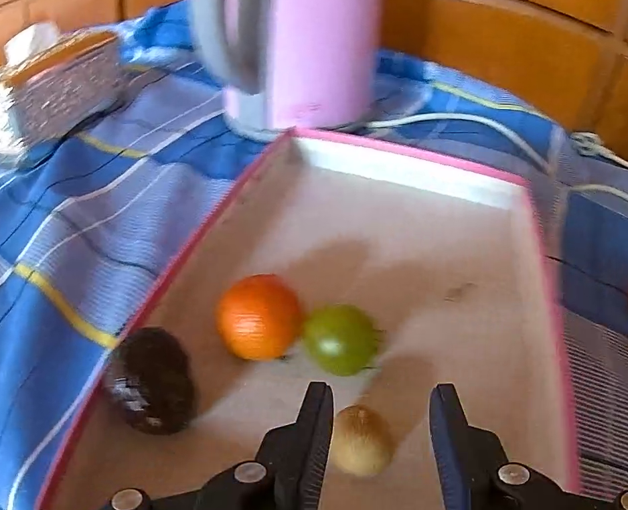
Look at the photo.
How far away from the viewer does the spot at (540,391) sit?
1. 0.261 m
2. 0.165 m
2. 0.165 m
I'm trying to figure out if the spot at (38,183) or the spot at (439,345) is closer to the camera. Which?
1. the spot at (38,183)
2. the spot at (439,345)
2. the spot at (439,345)
What's farther from the viewpoint: the spot at (526,145) or the spot at (203,361)?
1. the spot at (203,361)
2. the spot at (526,145)
2. the spot at (526,145)
Depth to the spot at (488,428), please.
1. 0.460 m
2. 0.272 m
3. 0.779 m
4. 0.161 m
4. 0.161 m
Find the distance between the spot at (219,460) and the camera.
1. 0.148 m
2. 0.226 m
1. 0.148 m
Tell me the distance between the spot at (526,145) and the spot at (439,345).
1. 0.309 m
2. 0.216 m
3. 0.106 m
4. 0.151 m
1. 0.309 m
